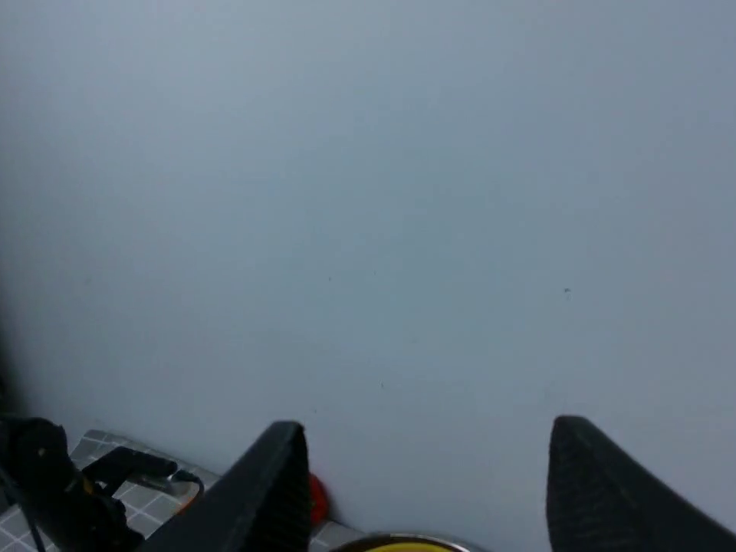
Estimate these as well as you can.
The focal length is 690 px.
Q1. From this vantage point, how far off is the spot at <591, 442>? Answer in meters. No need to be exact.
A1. 0.10 m

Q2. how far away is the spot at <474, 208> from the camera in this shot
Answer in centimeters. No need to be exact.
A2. 61 cm

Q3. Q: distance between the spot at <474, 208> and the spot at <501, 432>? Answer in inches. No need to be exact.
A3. 10 in

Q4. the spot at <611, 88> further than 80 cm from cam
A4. no

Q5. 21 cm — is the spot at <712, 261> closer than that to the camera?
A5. no

